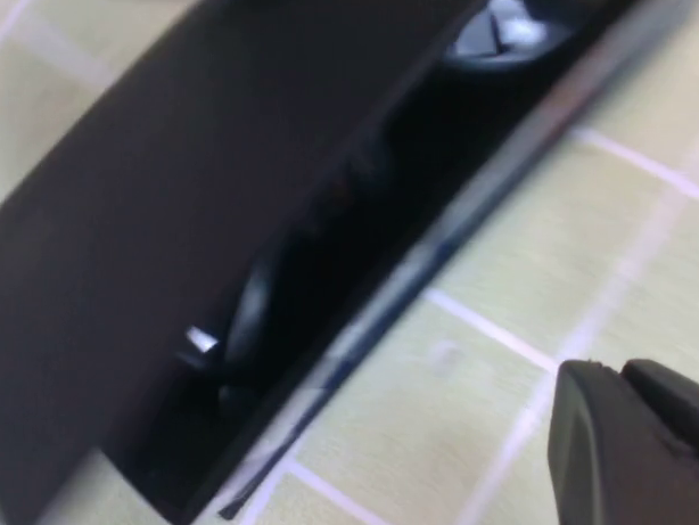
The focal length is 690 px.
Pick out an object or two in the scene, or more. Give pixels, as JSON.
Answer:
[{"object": "glasses", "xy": [254, 330]}]

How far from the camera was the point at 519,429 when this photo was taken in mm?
152

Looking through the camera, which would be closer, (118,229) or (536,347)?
(118,229)

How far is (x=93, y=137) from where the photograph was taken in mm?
132

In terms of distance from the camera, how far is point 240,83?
0.418ft

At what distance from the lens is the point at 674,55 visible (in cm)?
15.9

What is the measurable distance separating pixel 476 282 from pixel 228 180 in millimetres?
64

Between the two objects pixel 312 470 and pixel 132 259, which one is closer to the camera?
pixel 132 259

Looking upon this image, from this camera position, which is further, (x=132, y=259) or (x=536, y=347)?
(x=536, y=347)

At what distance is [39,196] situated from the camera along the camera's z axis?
0.132 m

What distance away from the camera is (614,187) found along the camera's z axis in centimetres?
15.7

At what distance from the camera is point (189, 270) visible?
124 mm

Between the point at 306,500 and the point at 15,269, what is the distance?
7.9 cm

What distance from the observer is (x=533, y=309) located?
0.155m

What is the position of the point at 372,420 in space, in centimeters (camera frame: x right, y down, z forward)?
(0.5, 3.6, 15.6)

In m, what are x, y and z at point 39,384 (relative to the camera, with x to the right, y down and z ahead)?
(-0.057, 0.022, 0.126)

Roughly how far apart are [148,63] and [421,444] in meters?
0.098

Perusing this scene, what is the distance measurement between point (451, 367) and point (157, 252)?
7.0 cm
